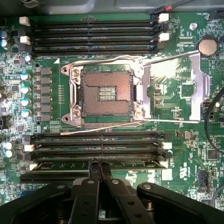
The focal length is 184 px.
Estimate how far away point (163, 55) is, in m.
0.21
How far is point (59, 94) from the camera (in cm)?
21.0
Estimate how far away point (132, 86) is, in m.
0.21
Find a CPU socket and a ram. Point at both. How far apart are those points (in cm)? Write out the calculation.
CPU socket: at (106, 93), depth ≈ 20.8 cm
Ram: at (69, 165), depth ≈ 20.6 cm
Offset across the image ≈ 9.1 cm
Depth offset = 20.8 − 20.6 = 0.2 cm
Total distance = √(offset across the image² + depth offset²) = √(9.1² + 0.2²) = 9.1 cm
